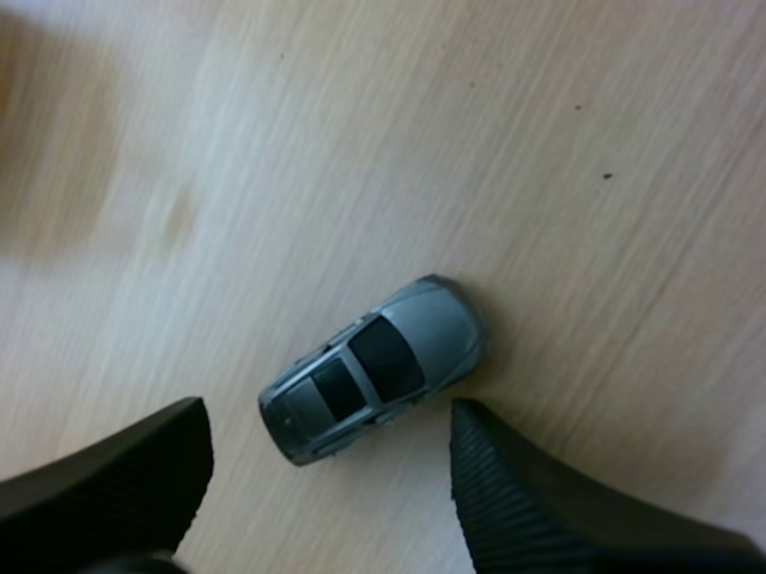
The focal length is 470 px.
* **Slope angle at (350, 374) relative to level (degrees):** 4
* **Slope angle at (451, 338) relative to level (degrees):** 21
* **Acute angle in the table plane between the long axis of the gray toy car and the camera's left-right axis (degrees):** 35
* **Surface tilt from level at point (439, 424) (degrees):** 0
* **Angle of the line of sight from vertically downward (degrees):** 20
